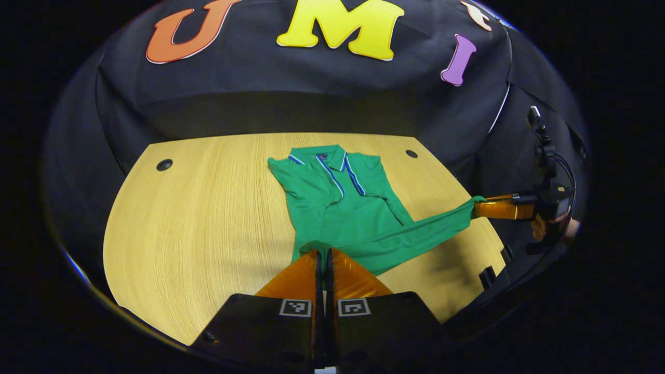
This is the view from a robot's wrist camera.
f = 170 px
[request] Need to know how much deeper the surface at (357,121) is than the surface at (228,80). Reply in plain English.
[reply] Seen from the camera, the surface at (357,121) lies further off than the surface at (228,80) by about 21.4 centimeters.
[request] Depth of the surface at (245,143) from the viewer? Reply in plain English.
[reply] The depth of the surface at (245,143) is 38.7 centimeters.
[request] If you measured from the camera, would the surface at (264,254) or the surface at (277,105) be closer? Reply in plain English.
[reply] Comparing the surface at (264,254) and the surface at (277,105), the smaller distance from the camera belongs to the surface at (264,254).
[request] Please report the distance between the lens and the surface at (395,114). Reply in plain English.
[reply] In this image, the depth of the surface at (395,114) is roughly 42.6 centimeters.
